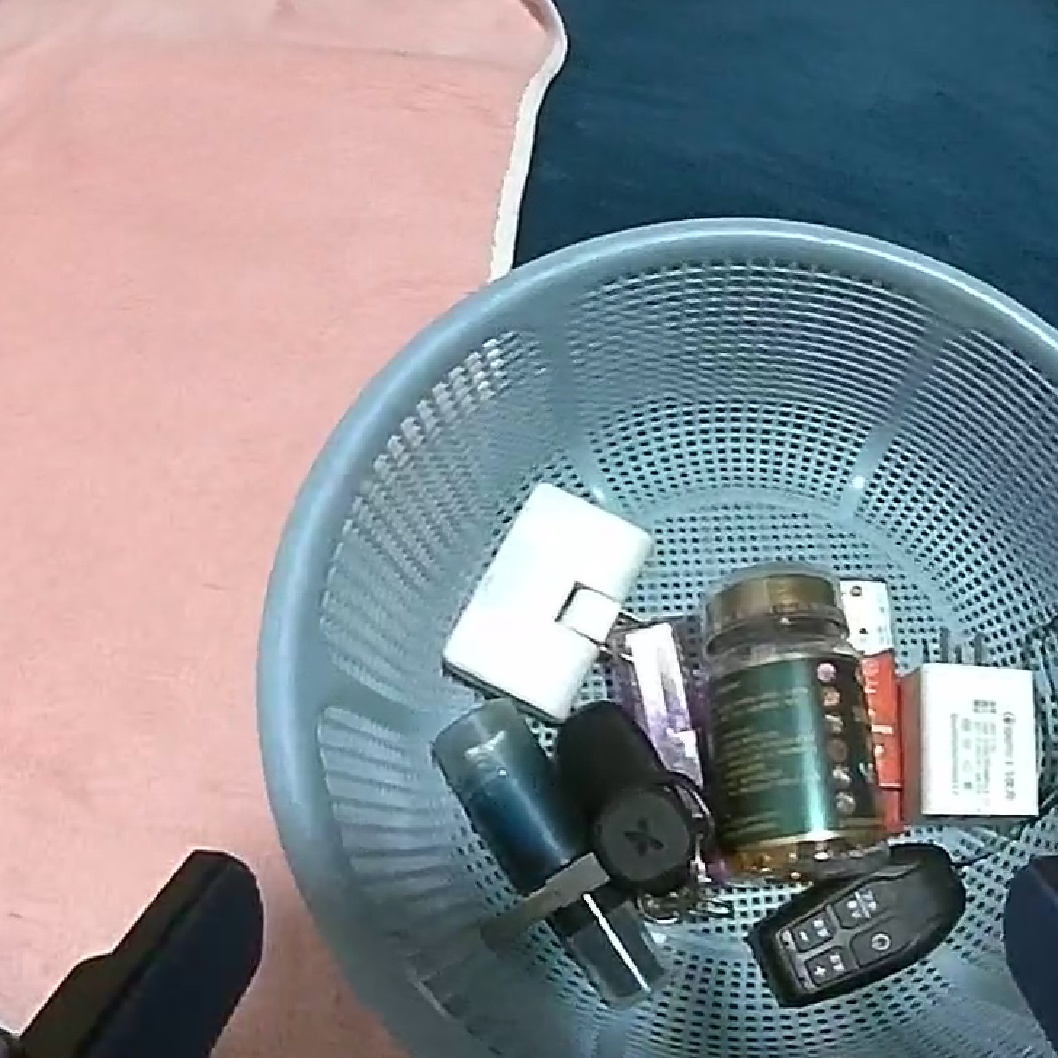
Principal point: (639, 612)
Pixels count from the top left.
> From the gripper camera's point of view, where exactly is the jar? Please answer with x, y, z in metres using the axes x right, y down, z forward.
(0.038, 0.046, 0.221)
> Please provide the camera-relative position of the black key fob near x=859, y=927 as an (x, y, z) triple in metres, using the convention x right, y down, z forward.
(0.062, 0.092, 0.240)
